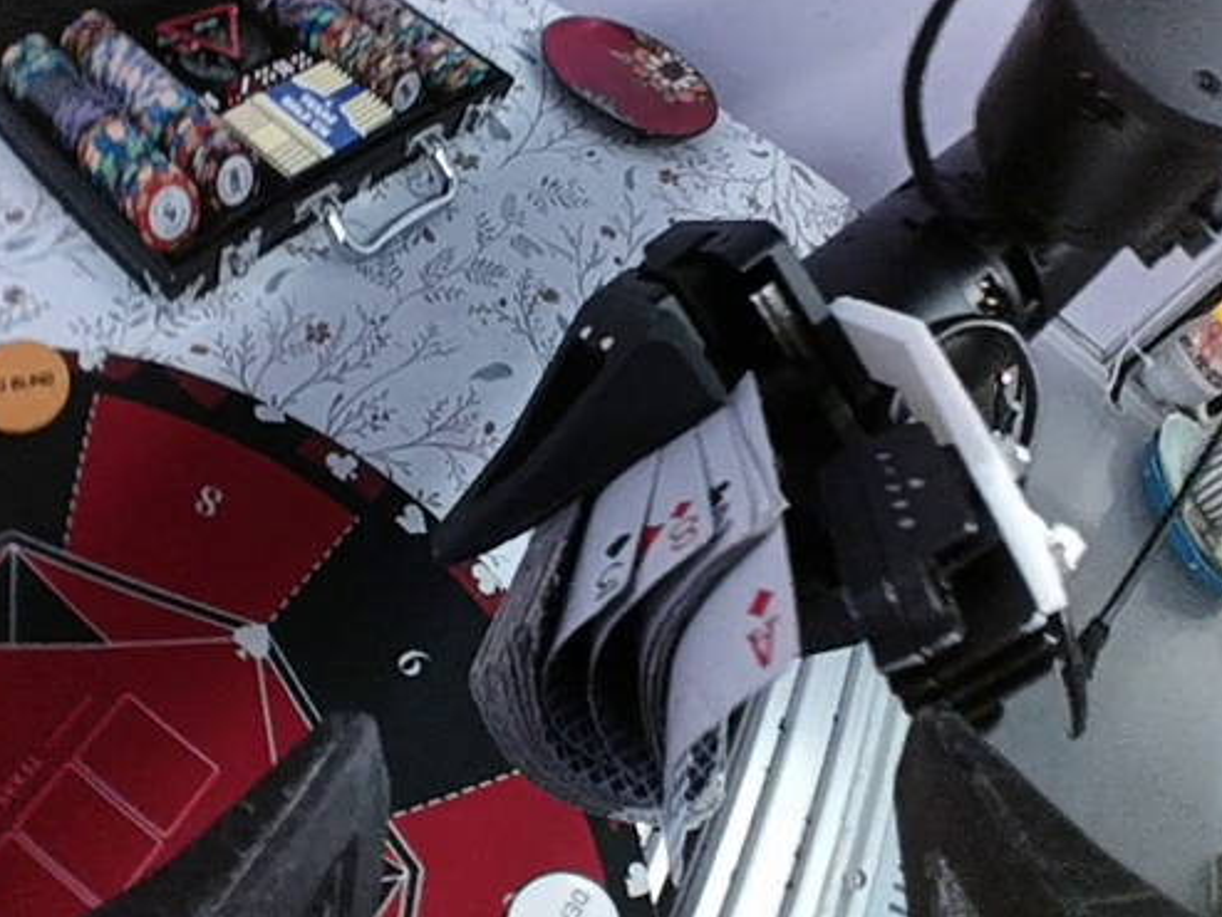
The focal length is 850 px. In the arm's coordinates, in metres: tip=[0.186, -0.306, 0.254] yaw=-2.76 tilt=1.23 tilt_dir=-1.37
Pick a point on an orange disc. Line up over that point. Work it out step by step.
Orange disc: at (21, 380)
Where the gripper would land: (345, 878)
Offset right in the image ≈ -0.187 m
Offset up in the image ≈ 0.167 m
Image right, in the arm's axes = (cos(yaw), sin(yaw)) = (cos(-2.76), sin(-2.76)) = (-0.928, -0.372)
Image up, in the arm's axes = (-sin(yaw), cos(yaw)) = (0.372, -0.928)
Move = offset right × image right + offset up × image up = -0.187 × (-0.928, -0.372) + 0.167 × (0.372, -0.928) = (0.236, -0.085) m
Goal = tip + move = (0.186, -0.306) + (0.236, -0.085) = (0.422, -0.391) m
Length of the move = √(0.236² + (-0.085)²) = 0.251 m
Already lined up (within 0.02 m)? 0.251 ≥ 0.02, so no
